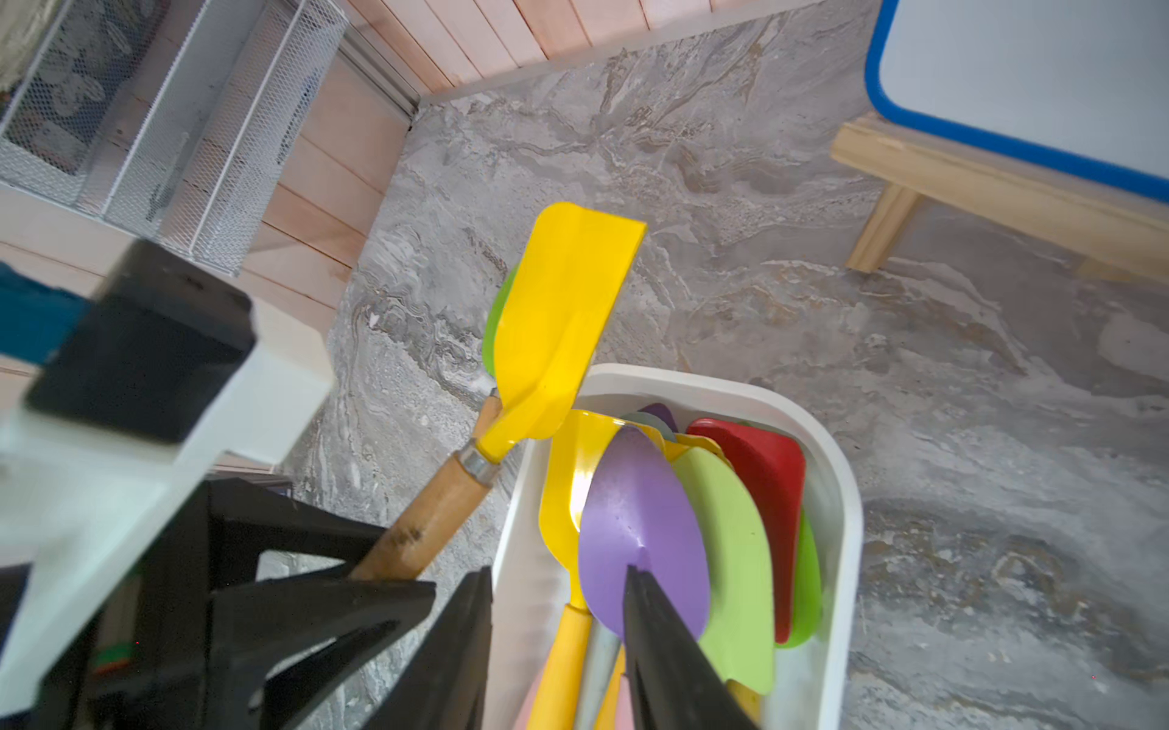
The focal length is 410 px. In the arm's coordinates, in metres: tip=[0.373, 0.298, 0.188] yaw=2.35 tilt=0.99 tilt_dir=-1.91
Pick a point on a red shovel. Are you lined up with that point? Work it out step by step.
Red shovel: pixel (758, 481)
Where the gripper would land, going straight down: (705, 568)
Gap right in the image ≈ 0.024 m
Gap up in the image ≈ 0.037 m
Image right, in the arm's axes = (cos(yaw), sin(yaw)) = (cos(2.35), sin(2.35)) = (-0.703, 0.711)
Image up, in the arm's axes = (-sin(yaw), cos(yaw)) = (-0.711, -0.703)
Move = gap right * image right + gap up * image up = 0.024 * (-0.703, 0.711) + 0.037 * (-0.711, -0.703) = (-0.043, -0.009) m
New position = tip + move = (0.373, 0.298) + (-0.043, -0.009) = (0.330, 0.289) m
Length of the move = sqrt((-0.043)^2 + (-0.009)^2) = 0.044 m
Lined up (within 0.02 m)? 0.044 >= 0.02, so no
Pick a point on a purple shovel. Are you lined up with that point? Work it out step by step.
Purple shovel: pixel (638, 525)
Where the gripper would land, going straight down: (705, 568)
Gap right in the image ≈ -0.022 m
Gap up in the image ≈ 0.016 m
Image right, in the arm's axes = (cos(yaw), sin(yaw)) = (cos(2.35), sin(2.35)) = (-0.703, 0.711)
Image up, in the arm's axes = (-sin(yaw), cos(yaw)) = (-0.711, -0.703)
Move = gap right * image right + gap up * image up = -0.022 * (-0.703, 0.711) + 0.016 * (-0.711, -0.703) = (0.004, -0.027) m
New position = tip + move = (0.373, 0.298) + (0.004, -0.027) = (0.377, 0.271) m
Length of the move = sqrt(0.004^2 + (-0.027)^2) = 0.027 m
Lined up (within 0.02 m)? 0.027 >= 0.02, so no
